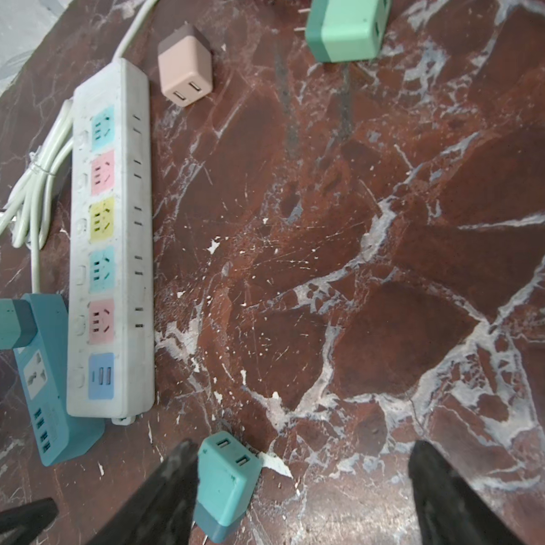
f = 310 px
<question>From the camera's view, is my hand to the right of the teal plug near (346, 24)?</question>
<answer>No</answer>
<question>On screen, must the teal plug move down or up to reach the white power strip?</question>
<answer>Down</answer>
<question>The gripper won't move. Which way, right or left in this image, does the white power strip have to travel to get in line with it?</question>
<answer>Right</answer>
